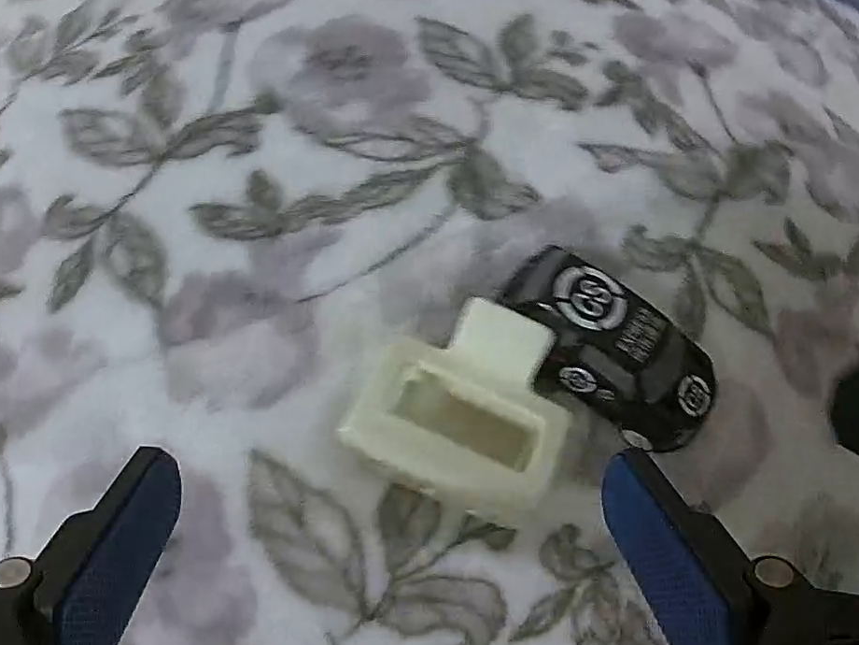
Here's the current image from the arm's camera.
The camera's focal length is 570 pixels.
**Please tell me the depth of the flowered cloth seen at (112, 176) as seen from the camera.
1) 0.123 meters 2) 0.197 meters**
2

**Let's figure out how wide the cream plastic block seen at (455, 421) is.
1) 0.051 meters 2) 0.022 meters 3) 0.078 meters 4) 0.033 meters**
1

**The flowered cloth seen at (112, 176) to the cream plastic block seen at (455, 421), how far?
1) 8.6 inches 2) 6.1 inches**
2

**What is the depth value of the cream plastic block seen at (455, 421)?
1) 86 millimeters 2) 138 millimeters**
2

